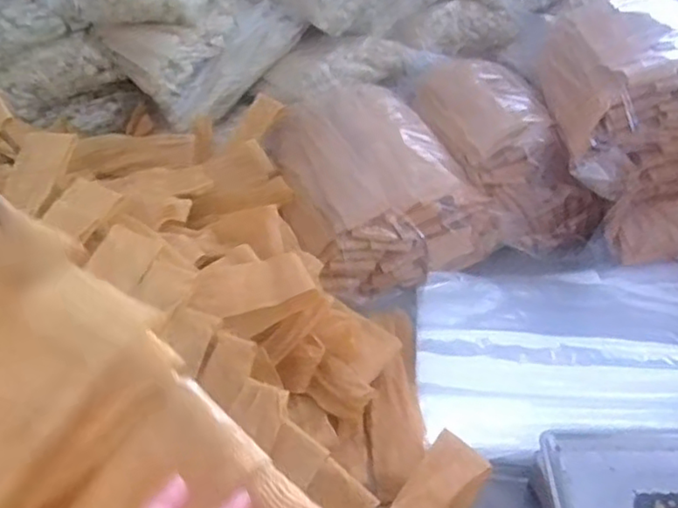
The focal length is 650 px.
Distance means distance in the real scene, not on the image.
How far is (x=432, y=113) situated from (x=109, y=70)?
30.17 inches

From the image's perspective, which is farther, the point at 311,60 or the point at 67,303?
the point at 311,60

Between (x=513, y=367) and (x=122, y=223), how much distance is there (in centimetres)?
62.3

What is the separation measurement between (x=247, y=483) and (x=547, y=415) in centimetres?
64.6

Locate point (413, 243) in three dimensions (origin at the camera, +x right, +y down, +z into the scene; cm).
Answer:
(12.5, -1.8, 107.3)

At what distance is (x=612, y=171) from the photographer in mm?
1011

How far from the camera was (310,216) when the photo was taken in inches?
43.85

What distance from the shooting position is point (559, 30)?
116.2 cm

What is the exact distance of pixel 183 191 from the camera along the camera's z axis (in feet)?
3.889

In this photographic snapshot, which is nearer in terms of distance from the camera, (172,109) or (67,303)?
(67,303)

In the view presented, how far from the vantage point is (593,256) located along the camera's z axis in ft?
3.689

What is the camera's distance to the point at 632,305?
1088 millimetres

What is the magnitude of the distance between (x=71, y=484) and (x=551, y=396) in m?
0.713

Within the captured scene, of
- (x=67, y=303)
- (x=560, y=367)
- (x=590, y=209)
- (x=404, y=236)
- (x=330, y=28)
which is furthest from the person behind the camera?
(x=330, y=28)

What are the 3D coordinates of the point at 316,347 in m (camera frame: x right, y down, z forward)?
(-0.031, 0.131, 0.901)

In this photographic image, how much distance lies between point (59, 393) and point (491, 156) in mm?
841

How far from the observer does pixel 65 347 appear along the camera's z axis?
1.470 feet

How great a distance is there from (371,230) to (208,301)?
30.0cm

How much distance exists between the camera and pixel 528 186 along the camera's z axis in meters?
1.112

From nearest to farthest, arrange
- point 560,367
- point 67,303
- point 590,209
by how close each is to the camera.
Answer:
1. point 67,303
2. point 560,367
3. point 590,209

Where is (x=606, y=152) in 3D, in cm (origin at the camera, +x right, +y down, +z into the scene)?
(41.8, -15.9, 99.2)

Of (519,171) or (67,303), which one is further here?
(519,171)

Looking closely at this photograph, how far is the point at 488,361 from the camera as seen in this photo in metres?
0.965
